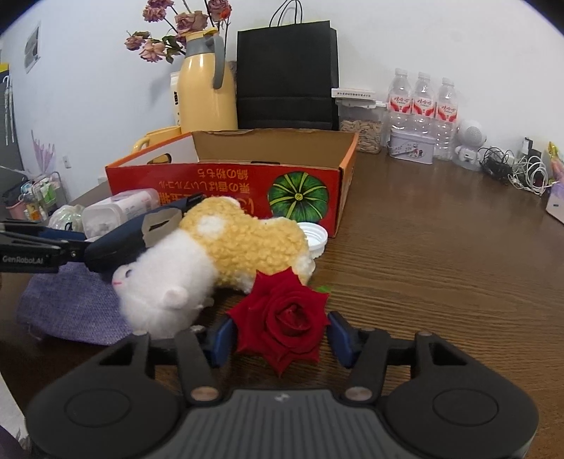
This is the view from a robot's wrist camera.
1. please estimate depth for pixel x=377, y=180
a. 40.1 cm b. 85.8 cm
a. 40.1 cm
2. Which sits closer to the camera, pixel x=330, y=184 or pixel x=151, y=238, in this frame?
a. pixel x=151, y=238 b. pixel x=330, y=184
a. pixel x=151, y=238
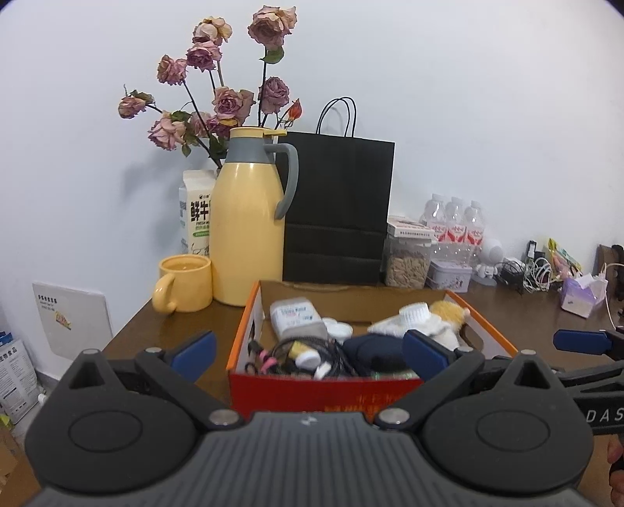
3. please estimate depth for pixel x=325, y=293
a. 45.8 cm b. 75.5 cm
a. 45.8 cm
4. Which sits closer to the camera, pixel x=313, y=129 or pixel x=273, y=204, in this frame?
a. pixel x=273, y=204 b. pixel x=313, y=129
a. pixel x=273, y=204
